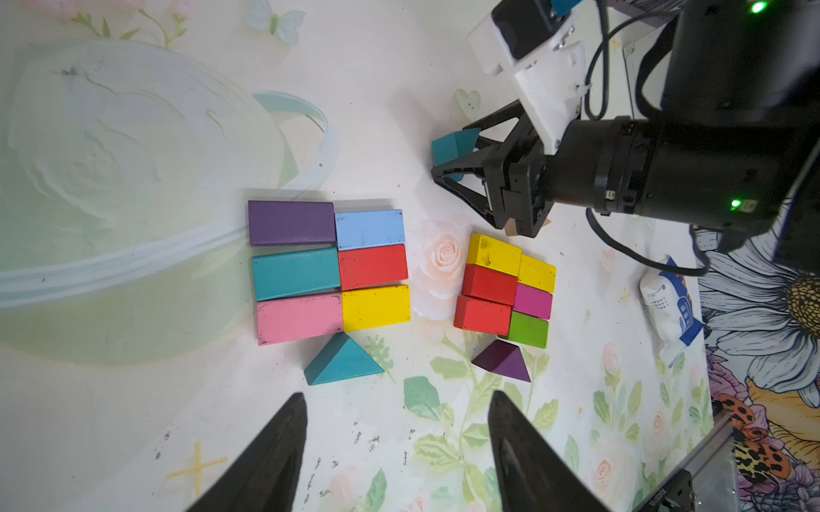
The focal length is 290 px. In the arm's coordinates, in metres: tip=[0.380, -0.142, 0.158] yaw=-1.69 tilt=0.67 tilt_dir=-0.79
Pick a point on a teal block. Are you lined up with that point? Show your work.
Teal block: pixel (343, 361)
Spot straight below the gripper: (323, 326)
Offset right in the image ≈ 0.012 m
Offset up in the image ≈ -0.022 m
Image right, in the arm's axes = (cos(yaw), sin(yaw)) = (cos(-1.69), sin(-1.69)) = (-0.119, -0.993)
Image up, in the arm's axes = (-sin(yaw), cos(yaw)) = (0.993, -0.119)
Move = offset right × image right + offset up × image up = 0.012 × (-0.119, -0.993) + (-0.022) × (0.993, -0.119) = (-0.023, -0.009) m
New position = tip + move = (0.380, -0.142) + (-0.023, -0.009) = (0.357, -0.151) m
Length of the move = √((-0.023)² + (-0.009)²) = 0.025 m
Lined up (within 0.02 m)? 0.025 ≥ 0.02, so no
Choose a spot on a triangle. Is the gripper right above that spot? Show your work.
Triangle: pixel (499, 359)
Spot straight below the gripper: (323, 326)
Offset right in the image ≈ 0.170 m
Offset up in the image ≈ -0.046 m
Image right, in the arm's axes = (cos(yaw), sin(yaw)) = (cos(-1.69), sin(-1.69)) = (-0.119, -0.993)
Image up, in the arm's axes = (-sin(yaw), cos(yaw)) = (0.993, -0.119)
Move = offset right × image right + offset up × image up = 0.170 × (-0.119, -0.993) + (-0.046) × (0.993, -0.119) = (-0.066, -0.163) m
New position = tip + move = (0.380, -0.142) + (-0.066, -0.163) = (0.314, -0.305) m
Length of the move = √((-0.066)² + (-0.163)²) = 0.176 m
Lined up (within 0.02 m)? 0.176 ≥ 0.02, so no
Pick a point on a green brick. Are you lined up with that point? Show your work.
Green brick: pixel (528, 327)
Spot straight below the gripper: (323, 326)
Offset right in the image ≈ 0.221 m
Offset up in the image ≈ -0.024 m
Image right, in the arm's axes = (cos(yaw), sin(yaw)) = (cos(-1.69), sin(-1.69)) = (-0.119, -0.993)
Image up, in the arm's axes = (-sin(yaw), cos(yaw)) = (0.993, -0.119)
Move = offset right × image right + offset up × image up = 0.221 × (-0.119, -0.993) + (-0.024) × (0.993, -0.119) = (-0.050, -0.217) m
New position = tip + move = (0.380, -0.142) + (-0.050, -0.217) = (0.330, -0.359) m
Length of the move = √((-0.050)² + (-0.217)²) = 0.223 m
Lined up (within 0.02 m)? 0.223 ≥ 0.02, so no
